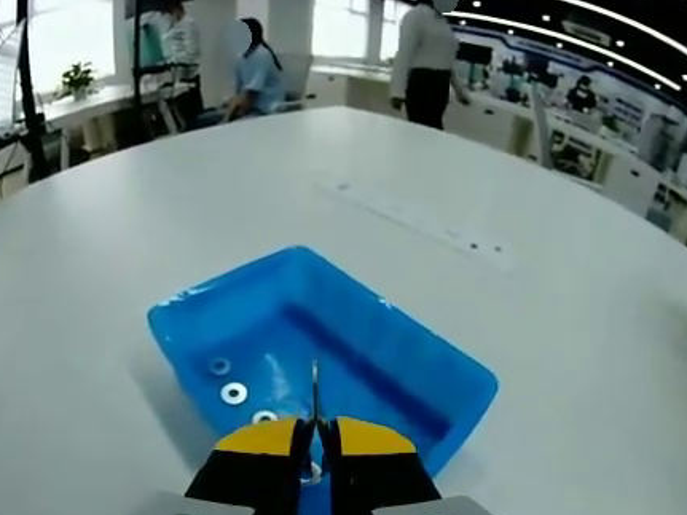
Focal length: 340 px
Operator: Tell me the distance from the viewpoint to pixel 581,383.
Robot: 21.8 centimeters
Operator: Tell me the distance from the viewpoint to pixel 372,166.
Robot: 57.0 centimeters
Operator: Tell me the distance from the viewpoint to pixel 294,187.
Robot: 46.6 centimeters
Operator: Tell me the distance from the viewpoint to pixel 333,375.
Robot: 21.5 centimeters
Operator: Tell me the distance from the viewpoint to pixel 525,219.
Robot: 46.4 centimeters
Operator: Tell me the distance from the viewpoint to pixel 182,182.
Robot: 45.8 centimeters
